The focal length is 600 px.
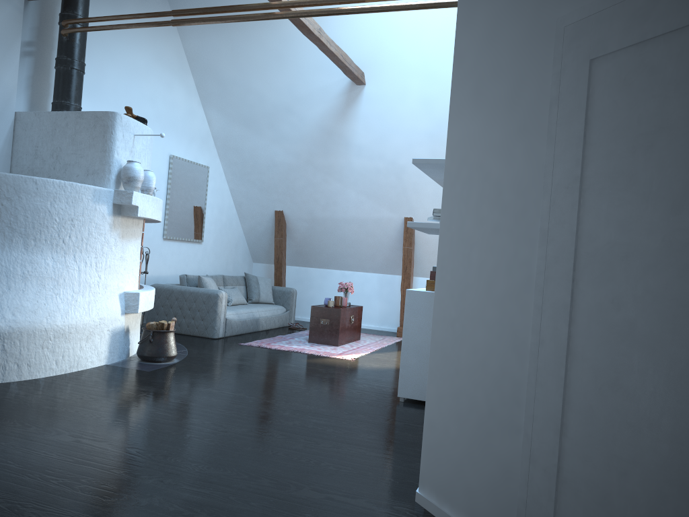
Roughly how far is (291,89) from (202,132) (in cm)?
166

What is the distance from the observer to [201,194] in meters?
9.17

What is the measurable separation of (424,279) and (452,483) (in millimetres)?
7335

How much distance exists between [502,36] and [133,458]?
2707 millimetres

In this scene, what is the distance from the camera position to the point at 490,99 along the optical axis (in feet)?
8.41

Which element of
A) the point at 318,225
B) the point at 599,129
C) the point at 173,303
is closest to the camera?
the point at 599,129

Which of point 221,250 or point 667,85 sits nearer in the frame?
point 667,85

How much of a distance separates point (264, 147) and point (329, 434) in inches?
244

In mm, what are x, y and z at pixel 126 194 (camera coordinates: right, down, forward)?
(-1991, -580, 5442)

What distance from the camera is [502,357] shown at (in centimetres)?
237

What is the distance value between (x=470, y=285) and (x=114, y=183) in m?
4.03

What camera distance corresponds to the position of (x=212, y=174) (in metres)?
9.47

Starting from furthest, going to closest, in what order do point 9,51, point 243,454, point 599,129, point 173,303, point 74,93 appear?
point 173,303 → point 74,93 → point 9,51 → point 243,454 → point 599,129

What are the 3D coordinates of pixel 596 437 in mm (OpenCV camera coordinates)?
(811, 575, 1920)

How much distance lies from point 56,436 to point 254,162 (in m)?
6.61

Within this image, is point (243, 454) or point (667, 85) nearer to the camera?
point (667, 85)

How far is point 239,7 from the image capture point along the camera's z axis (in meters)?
5.25

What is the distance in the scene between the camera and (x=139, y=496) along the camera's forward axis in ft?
8.65

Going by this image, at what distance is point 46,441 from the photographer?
3.25m

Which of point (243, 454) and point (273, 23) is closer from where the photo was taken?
point (243, 454)

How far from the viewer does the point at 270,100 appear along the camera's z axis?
8631 mm

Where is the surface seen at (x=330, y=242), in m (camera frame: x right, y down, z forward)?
(-0.23, -0.27, 10.02)

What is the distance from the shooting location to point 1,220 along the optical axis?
474cm
